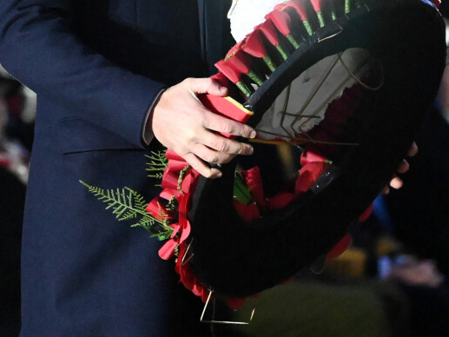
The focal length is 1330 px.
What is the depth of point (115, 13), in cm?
150.7
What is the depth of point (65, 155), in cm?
151.9
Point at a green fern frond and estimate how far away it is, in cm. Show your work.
Location: (131, 209)
Edge pixels: (80, 180), (171, 233)
Size in pixels = √((171 − 80)² + (233 − 180)²) = 105 px
Actual size ≈ 11.8 cm
Distance = focal length × actual size ÷ size in pixels = 1330 × 11.8 ÷ 105 = 149.5 cm
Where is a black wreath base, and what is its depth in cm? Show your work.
Location: (351, 170)
Edge pixels: (218, 293), (434, 9)
Size in pixels = √((434 − 218)² + (293 − 9)²) = 357 px
Actual size ≈ 40.4 cm
Distance = focal length × actual size ÷ size in pixels = 1330 × 40.4 ÷ 357 = 150.5 cm
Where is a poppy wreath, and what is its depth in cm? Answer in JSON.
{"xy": [326, 135], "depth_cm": 154.8}
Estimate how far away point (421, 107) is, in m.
1.559
